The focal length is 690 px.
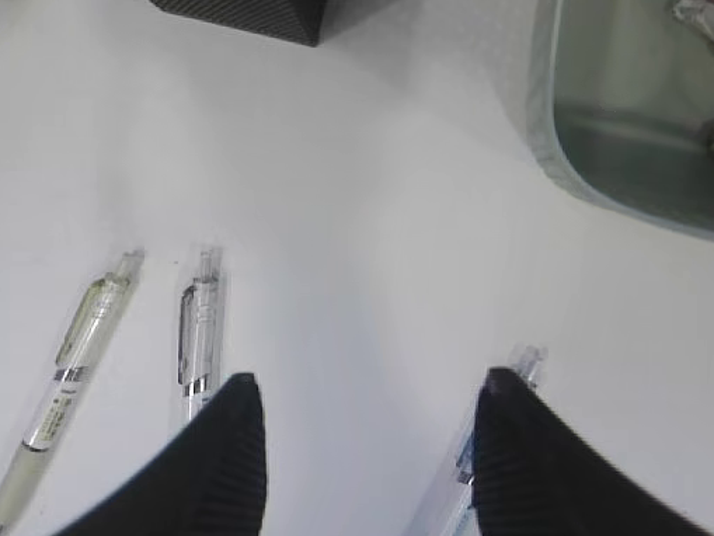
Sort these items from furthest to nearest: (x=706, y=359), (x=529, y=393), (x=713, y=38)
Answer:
(x=706, y=359), (x=713, y=38), (x=529, y=393)

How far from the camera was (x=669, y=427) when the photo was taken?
0.305 metres

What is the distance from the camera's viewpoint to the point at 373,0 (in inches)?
11.70

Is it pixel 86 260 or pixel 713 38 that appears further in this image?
pixel 86 260

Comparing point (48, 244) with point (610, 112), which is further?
point (48, 244)

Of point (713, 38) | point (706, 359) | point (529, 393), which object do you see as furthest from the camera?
point (706, 359)

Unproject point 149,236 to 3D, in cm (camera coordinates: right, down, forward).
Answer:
(-9.3, -1.4, 31.2)

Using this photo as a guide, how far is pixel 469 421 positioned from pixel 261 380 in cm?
9.5

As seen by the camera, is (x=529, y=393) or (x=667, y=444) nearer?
(x=529, y=393)

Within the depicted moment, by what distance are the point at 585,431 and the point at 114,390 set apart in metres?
0.212

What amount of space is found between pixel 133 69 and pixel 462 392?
20.5 cm

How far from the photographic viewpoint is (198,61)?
0.997ft

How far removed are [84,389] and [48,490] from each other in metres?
0.051

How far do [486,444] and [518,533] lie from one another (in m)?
0.018

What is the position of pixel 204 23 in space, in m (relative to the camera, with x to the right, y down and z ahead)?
(-0.067, -0.108, 0.302)

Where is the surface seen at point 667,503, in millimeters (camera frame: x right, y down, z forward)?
(137, 104, 308)

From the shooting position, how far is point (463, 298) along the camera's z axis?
0.306m

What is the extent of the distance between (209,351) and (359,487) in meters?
0.091

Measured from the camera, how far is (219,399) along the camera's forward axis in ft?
0.347

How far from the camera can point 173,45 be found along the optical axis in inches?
11.97

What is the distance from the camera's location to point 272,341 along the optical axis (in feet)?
1.026

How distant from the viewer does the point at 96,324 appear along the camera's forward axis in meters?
0.308

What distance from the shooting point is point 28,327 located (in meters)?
0.318
